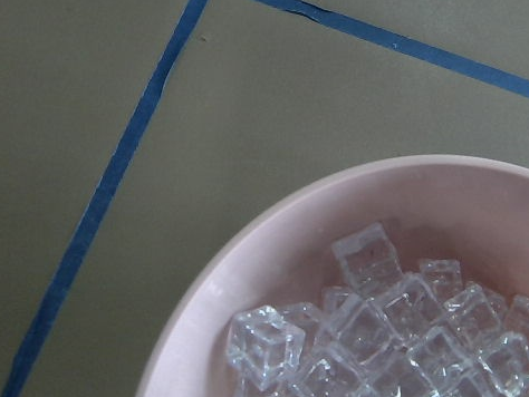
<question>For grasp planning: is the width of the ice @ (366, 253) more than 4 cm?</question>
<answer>No</answer>
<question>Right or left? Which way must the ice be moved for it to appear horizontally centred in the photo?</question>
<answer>Left</answer>
